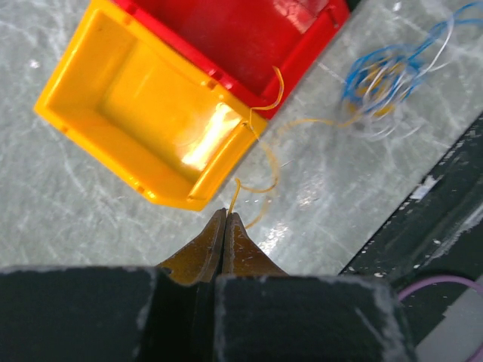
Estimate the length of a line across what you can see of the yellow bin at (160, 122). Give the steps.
Physical span ≈ 18.0 cm
Edges: (66, 51), (227, 174)
Span in the image = √((227 − 66)² + (174 − 51)²) = 203 px
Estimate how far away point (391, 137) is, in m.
0.312
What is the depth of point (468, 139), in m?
0.303
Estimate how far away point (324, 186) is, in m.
0.330
